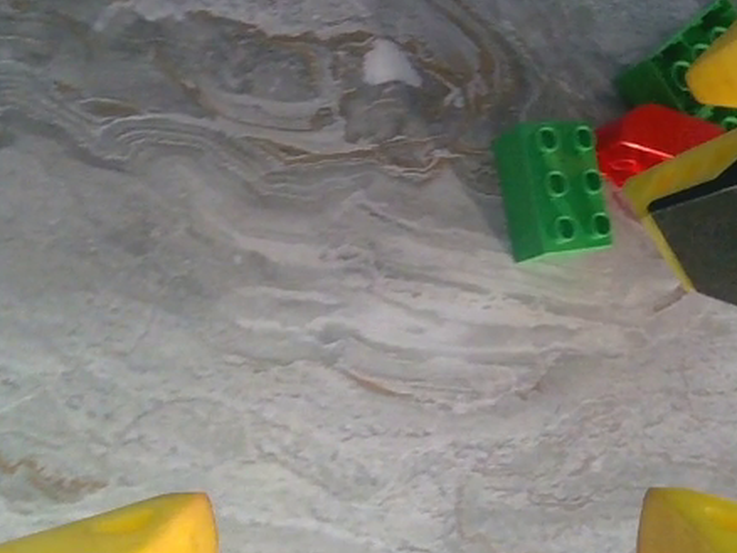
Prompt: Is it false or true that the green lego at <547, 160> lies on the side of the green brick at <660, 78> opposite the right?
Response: True

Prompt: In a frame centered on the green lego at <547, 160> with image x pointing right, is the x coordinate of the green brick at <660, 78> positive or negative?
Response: Positive

